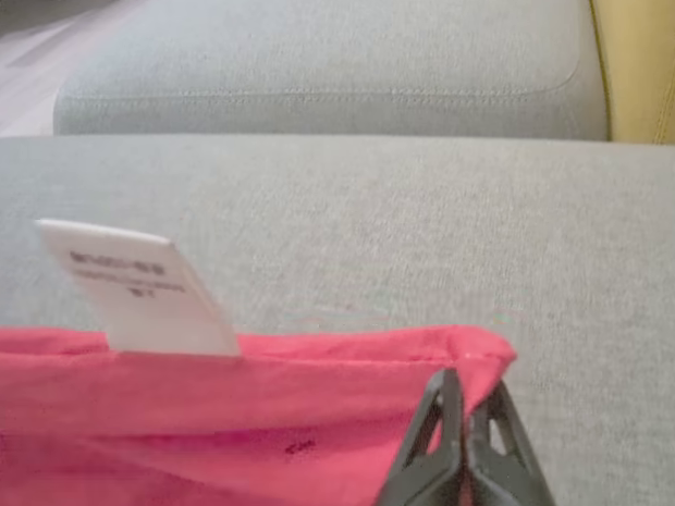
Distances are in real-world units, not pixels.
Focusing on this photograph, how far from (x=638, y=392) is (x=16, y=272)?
28.4 cm

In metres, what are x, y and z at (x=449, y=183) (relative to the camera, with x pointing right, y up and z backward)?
(0.061, 0.038, -0.299)

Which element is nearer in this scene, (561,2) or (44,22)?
(561,2)

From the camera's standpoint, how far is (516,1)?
589 mm

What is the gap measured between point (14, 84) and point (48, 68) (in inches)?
4.22

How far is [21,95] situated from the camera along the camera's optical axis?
1.655 m

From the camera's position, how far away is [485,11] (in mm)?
569

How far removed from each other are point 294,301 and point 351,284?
0.025 m

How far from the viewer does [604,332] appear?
191 mm

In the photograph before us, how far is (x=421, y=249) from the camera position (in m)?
0.249

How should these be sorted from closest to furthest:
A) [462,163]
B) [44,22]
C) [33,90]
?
1. [462,163]
2. [33,90]
3. [44,22]

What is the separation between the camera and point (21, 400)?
18.5 cm

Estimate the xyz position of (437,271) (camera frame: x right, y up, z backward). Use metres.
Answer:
(0.043, -0.008, -0.236)

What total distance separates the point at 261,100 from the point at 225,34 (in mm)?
106

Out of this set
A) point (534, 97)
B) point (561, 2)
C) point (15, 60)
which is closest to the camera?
point (534, 97)

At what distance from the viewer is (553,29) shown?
1.807 feet

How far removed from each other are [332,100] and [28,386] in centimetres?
39.7

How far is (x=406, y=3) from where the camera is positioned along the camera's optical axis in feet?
1.931

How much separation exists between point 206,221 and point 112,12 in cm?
209.5

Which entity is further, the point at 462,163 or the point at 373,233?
the point at 462,163

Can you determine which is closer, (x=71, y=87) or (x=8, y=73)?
(x=71, y=87)

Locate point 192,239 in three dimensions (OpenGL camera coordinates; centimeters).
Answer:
(-6.8, 0.5, -28.6)

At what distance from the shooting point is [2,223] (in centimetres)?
33.5
